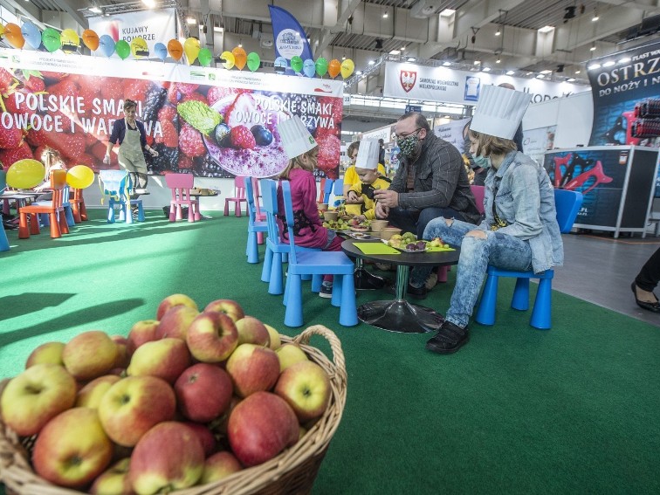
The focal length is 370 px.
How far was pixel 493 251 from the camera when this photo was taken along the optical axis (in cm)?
241

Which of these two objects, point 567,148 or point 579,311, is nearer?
point 579,311

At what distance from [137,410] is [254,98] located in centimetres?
918

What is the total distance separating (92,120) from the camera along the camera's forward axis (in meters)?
8.15

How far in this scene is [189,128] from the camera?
867cm

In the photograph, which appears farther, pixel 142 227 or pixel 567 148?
pixel 567 148

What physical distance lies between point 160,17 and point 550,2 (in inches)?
430

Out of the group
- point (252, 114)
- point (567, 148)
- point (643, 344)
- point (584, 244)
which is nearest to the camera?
point (643, 344)

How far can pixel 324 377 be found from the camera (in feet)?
2.94

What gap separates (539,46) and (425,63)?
5860 mm

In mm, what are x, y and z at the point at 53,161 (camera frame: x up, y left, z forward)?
(1626, 5208, 6787)

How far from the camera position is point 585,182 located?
7.27 m

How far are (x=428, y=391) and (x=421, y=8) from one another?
1157 centimetres

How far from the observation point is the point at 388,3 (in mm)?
12269

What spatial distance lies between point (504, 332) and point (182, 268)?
3017 millimetres

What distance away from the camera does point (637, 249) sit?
5847mm

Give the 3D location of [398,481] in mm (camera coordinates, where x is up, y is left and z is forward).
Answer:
(-803, -233, 1285)

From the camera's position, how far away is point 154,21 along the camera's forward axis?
831cm

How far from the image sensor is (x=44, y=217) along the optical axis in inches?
260

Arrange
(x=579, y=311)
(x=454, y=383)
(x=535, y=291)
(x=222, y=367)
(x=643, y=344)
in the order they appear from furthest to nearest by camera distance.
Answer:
1. (x=535, y=291)
2. (x=579, y=311)
3. (x=643, y=344)
4. (x=454, y=383)
5. (x=222, y=367)

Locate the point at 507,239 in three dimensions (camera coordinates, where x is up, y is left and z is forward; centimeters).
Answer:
(5, -112, 239)

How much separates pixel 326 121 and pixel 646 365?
8.28 meters

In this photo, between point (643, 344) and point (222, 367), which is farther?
point (643, 344)
